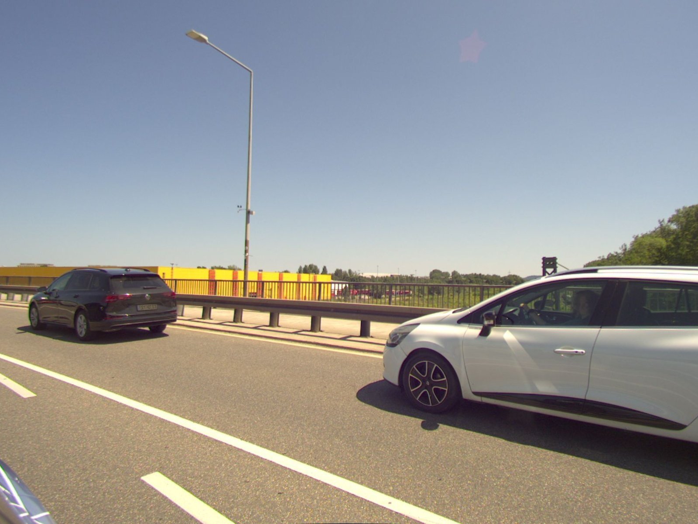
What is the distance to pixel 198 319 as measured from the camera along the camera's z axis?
39.9 feet

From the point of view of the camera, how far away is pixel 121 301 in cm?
816

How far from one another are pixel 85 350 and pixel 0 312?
1035 cm

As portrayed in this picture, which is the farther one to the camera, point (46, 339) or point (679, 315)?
point (46, 339)

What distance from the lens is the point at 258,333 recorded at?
9.48 metres

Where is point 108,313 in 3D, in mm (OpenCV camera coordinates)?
(-4515, 942, 8176)

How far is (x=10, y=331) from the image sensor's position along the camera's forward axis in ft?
34.1

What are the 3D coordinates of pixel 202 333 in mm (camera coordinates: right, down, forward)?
(-3308, 1568, 9813)

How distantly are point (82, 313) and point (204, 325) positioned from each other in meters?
2.83

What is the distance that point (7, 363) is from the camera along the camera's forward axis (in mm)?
6833

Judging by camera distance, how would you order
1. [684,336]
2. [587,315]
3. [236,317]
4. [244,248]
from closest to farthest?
[684,336] → [587,315] → [236,317] → [244,248]

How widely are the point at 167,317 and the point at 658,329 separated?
8.12m

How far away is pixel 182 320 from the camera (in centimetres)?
892

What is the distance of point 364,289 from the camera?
11834 millimetres

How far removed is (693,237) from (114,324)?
8528 cm

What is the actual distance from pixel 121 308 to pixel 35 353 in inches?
59.9

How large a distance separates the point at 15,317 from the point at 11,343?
5.97 metres

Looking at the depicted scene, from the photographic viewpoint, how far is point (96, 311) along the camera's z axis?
8.90 metres

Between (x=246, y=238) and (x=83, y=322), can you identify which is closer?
(x=83, y=322)

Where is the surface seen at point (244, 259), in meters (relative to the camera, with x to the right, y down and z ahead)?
(-3.67, -0.11, 15.26)

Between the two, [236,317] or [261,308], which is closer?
[261,308]

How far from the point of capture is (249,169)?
15.6m

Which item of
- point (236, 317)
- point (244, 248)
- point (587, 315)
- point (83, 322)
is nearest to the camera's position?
point (587, 315)
